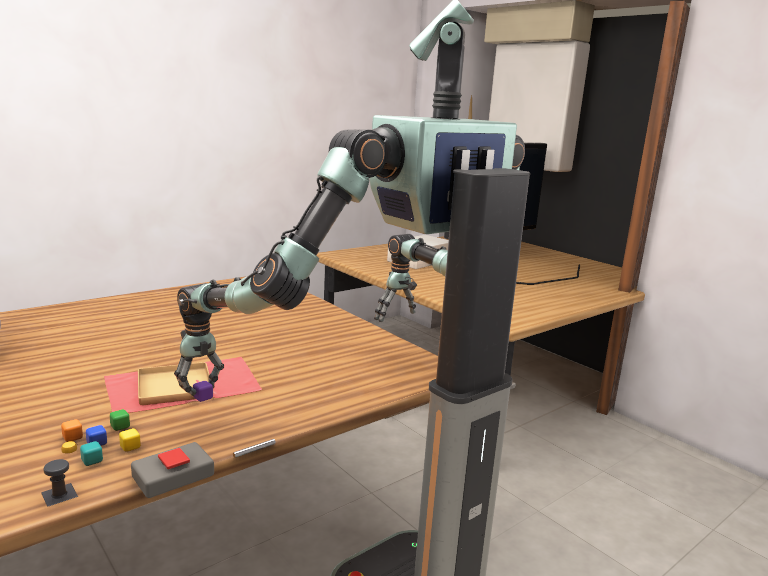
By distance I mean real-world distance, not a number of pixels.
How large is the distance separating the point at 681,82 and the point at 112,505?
2.954 metres

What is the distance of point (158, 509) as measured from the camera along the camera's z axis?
95.21 inches

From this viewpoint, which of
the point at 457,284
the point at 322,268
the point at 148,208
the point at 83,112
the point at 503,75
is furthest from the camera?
the point at 322,268

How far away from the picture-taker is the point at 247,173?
11.939 feet

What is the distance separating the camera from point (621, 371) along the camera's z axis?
3.378m

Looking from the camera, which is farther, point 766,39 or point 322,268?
point 322,268

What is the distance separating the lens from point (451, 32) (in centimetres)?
133.1

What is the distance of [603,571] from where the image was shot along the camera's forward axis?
2235mm

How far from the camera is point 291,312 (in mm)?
2474

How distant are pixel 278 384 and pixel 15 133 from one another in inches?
78.18

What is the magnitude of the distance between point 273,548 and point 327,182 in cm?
156.4

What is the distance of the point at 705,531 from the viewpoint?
2487 millimetres

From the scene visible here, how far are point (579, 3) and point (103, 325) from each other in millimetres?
2981

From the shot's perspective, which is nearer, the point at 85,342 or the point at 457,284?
the point at 457,284

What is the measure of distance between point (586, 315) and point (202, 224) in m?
2.181

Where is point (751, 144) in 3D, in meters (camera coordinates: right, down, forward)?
(1.645, -0.642, 2.721)

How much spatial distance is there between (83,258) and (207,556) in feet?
5.767

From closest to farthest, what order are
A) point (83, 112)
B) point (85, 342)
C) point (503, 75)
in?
1. point (85, 342)
2. point (83, 112)
3. point (503, 75)

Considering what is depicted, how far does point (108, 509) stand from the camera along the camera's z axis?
1.295 meters

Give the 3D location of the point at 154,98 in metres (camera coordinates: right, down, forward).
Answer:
(-1.204, -0.994, 3.188)

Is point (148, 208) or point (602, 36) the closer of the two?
point (148, 208)

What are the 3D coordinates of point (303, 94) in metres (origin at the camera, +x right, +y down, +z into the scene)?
(-0.495, -1.190, 3.739)

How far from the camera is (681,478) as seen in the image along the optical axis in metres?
2.844
